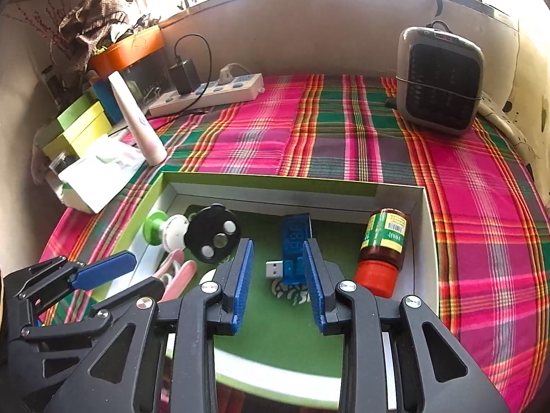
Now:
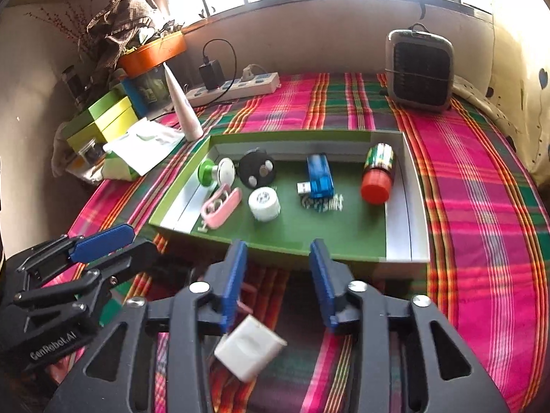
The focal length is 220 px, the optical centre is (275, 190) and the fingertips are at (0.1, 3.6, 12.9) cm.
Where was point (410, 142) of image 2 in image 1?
[426, 186]
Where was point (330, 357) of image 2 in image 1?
out of view
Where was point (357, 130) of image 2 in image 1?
[356, 178]
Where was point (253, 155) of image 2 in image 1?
[209, 213]
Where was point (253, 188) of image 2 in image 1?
[208, 262]
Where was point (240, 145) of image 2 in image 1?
[200, 187]
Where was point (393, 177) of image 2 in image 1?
[401, 263]
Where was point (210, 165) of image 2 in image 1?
[159, 220]
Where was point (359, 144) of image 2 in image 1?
[358, 198]
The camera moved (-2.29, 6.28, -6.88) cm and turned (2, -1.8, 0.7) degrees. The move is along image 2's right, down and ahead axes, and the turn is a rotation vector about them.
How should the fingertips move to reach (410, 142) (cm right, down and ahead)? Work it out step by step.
In image 1: (426, 186)
Lens distortion: too large to triangulate
Depth ~ 24.2 cm
Right of the camera ~ 17.6 cm
Down from the camera ~ -6.2 cm
From the fingertips = (right, down, depth) - fingertips = (17.6, -6.2, 24.2) - (0.1, 3.6, 12.9) = (17.5, -9.8, 11.3) cm
Is that point where the fingertips would close? no
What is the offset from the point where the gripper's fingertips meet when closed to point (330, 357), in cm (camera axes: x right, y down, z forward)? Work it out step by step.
In image 1: out of view, so can't triangulate
Depth ~ 11.5 cm
Right of the camera ~ 3.7 cm
Down from the camera ~ 11.5 cm
From the fingertips = (right, down, depth) - fingertips = (3.7, 11.5, 11.5) - (0.1, 3.6, 12.9) = (3.6, 7.9, -1.4) cm
Is that point where the fingertips would close? no
